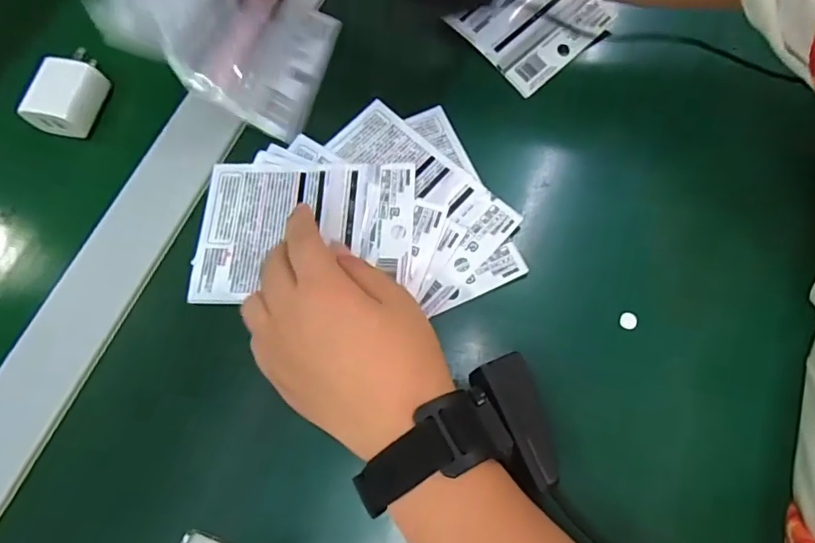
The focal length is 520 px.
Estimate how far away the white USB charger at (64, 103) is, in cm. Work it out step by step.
Edges: (81, 56), (43, 132)
Physical size ≈ 6.2 cm
Size in pixels = √((81 - 43)² + (132 - 56)²) = 85 px
Depth = focal length × physical size / size in pixels = 520 × 6.2 / 85 = 37.9 cm
